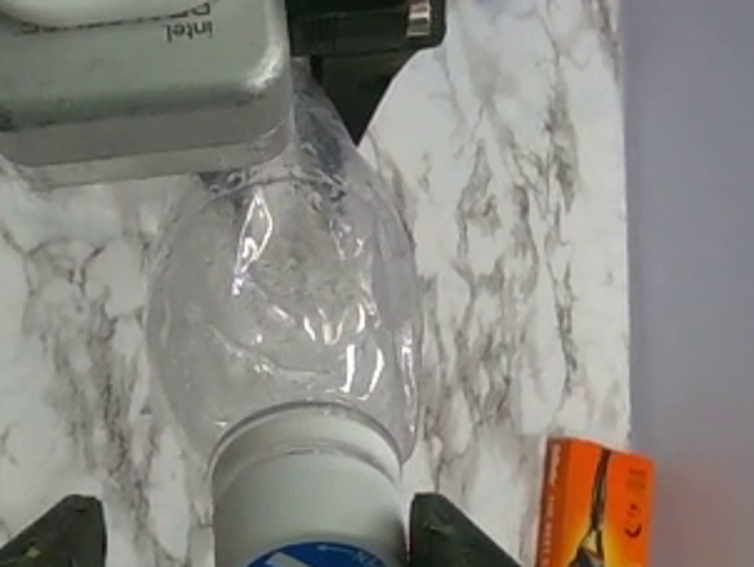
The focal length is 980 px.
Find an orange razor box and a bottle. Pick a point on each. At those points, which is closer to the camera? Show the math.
Orange razor box: pixel (595, 528), depth ≈ 72.5 cm
Bottle: pixel (283, 285), depth ≈ 16.3 cm
Comparison: 16.3 < 72.5
Answer: bottle
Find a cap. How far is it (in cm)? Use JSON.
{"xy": [305, 473], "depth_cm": 14.5}
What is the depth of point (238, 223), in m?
0.168
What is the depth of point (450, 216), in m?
0.695
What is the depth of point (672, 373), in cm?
77.3
